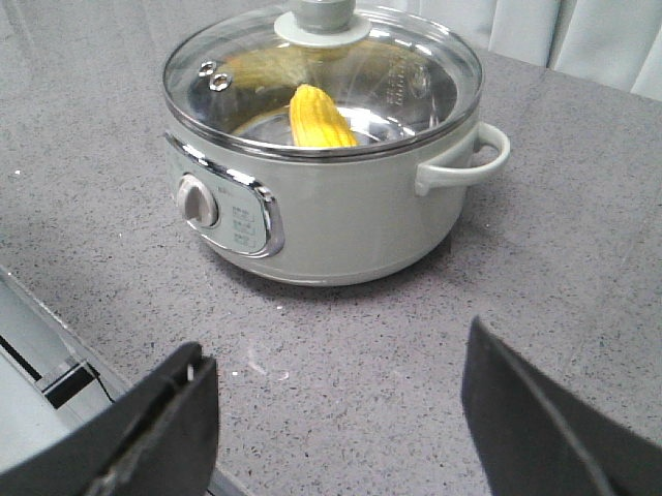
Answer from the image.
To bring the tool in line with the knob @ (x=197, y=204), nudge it left.
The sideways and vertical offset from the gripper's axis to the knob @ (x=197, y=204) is 96 mm to the left and 33 mm down.
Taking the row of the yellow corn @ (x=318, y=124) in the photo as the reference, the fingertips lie below it.
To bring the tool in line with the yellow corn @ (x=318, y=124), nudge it left.
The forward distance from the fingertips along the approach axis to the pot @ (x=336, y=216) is 217 mm.
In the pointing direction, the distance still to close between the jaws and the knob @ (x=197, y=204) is 241 mm.
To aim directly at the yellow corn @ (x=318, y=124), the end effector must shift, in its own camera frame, up.
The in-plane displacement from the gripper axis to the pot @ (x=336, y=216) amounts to 1 mm to the right and 34 mm down.
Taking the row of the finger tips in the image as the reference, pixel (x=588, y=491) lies below it.
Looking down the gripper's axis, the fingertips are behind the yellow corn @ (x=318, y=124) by 322 mm.
